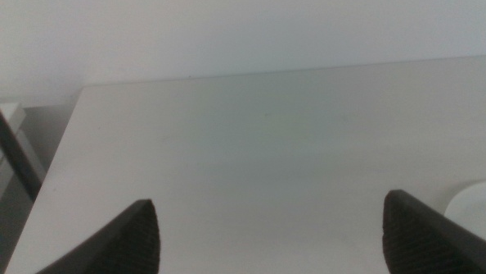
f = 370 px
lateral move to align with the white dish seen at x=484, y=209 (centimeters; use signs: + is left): -24.6
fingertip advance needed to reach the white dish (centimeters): 25.6
